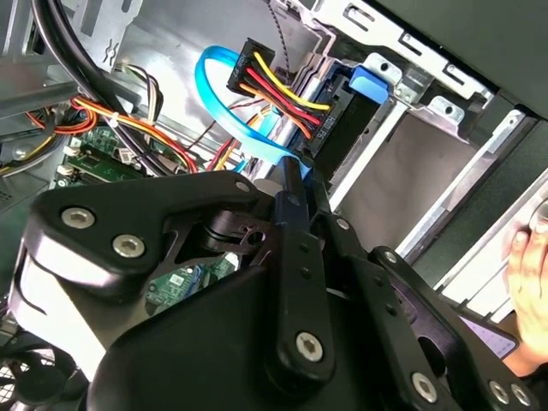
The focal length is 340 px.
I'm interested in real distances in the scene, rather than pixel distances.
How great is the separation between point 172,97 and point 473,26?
0.242 metres

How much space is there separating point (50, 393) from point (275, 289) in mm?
321

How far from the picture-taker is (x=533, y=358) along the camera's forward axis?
417mm

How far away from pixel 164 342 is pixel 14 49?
20.4cm

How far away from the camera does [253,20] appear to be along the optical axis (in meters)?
0.272

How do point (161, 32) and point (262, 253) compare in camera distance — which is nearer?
point (262, 253)

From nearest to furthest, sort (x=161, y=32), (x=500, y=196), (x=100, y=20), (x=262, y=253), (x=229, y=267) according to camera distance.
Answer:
1. (x=262, y=253)
2. (x=500, y=196)
3. (x=100, y=20)
4. (x=161, y=32)
5. (x=229, y=267)

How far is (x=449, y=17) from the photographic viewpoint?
120 millimetres

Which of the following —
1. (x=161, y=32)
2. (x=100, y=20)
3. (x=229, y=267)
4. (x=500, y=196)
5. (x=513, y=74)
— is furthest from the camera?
(x=229, y=267)

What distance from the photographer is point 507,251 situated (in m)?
0.367

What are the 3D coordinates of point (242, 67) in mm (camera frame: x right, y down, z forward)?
(-14, -61, 151)

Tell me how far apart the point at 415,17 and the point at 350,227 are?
0.079 m

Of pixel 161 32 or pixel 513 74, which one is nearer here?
pixel 513 74

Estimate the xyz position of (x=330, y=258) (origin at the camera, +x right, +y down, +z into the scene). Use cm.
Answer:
(1.9, 1.8, 11.2)

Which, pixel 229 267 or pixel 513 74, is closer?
pixel 513 74

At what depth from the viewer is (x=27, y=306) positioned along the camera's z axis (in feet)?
0.249

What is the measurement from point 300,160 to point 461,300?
34.6cm

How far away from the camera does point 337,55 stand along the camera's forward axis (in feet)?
0.548

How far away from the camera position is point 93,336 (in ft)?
0.206

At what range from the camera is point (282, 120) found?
0.670 feet

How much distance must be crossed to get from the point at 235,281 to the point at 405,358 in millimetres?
41

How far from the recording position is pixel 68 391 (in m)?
0.299

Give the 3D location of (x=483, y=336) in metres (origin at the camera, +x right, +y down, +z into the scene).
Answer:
(0.255, 0.162, 0.406)
